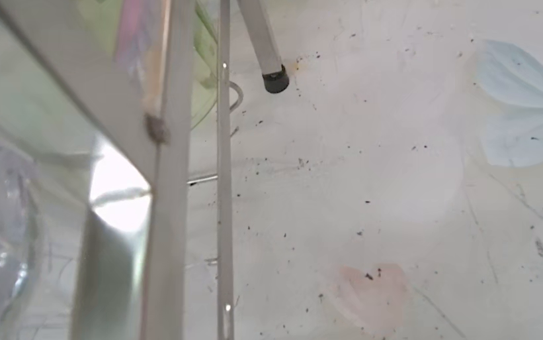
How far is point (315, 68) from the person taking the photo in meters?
0.286

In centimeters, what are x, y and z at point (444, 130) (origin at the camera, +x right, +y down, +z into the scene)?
(9.5, -1.9, 24.0)

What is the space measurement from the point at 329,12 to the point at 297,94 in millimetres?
71

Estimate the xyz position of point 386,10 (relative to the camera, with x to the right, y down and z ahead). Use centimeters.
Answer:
(7.8, -10.0, 29.8)

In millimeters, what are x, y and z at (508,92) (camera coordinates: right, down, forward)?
(132, -40, 243)

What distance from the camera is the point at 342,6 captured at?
1.017 ft

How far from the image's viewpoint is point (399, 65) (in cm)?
27.0

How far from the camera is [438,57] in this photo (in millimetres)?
267

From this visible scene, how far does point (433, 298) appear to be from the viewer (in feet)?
0.651

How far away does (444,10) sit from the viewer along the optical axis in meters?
0.285

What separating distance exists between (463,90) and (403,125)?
0.132 feet

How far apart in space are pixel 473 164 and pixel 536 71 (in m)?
0.068

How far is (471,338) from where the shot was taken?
18.6 cm

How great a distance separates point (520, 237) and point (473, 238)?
0.067 ft

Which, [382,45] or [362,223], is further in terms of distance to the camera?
[382,45]

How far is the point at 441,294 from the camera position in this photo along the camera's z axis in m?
0.198

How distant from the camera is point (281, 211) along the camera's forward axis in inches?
9.44

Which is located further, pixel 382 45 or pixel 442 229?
pixel 382 45

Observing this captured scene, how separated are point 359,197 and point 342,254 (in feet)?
0.102

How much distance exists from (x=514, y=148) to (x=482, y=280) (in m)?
0.070
